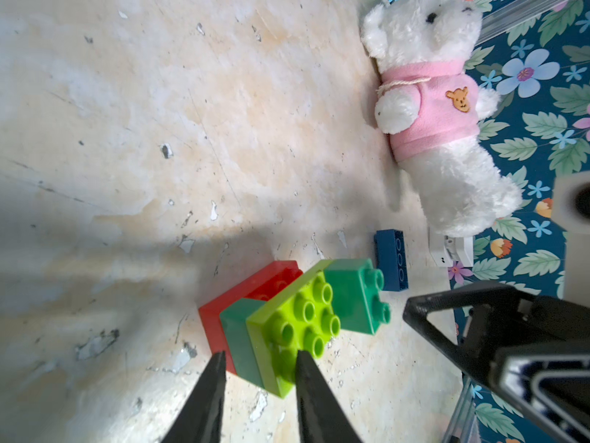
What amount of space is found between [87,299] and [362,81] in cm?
36.4

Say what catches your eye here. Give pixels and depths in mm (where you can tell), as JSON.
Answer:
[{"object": "lime brick", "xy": [290, 320], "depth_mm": 101}, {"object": "blue brick", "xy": [392, 260], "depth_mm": 293}, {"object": "long red brick", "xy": [253, 291]}]

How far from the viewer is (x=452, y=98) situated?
0.344 m

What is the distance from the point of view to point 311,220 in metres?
0.212

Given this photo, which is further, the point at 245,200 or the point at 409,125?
the point at 409,125

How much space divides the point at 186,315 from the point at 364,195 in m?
0.238

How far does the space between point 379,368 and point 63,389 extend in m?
0.281

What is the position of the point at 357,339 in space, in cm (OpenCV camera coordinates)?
(5.8, 10.7, 24.9)

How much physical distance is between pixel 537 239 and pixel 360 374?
55.2cm

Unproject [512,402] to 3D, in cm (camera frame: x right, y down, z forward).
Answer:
(11.2, 8.9, 14.5)

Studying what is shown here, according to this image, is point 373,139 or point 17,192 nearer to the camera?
point 17,192

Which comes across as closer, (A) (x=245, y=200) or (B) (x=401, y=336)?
(A) (x=245, y=200)

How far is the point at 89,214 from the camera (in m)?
0.092

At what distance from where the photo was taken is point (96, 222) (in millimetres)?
93

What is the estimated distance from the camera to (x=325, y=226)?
0.227 m

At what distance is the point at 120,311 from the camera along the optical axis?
0.096 m

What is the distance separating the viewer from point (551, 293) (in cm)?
56.4

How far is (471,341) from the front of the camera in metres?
0.176
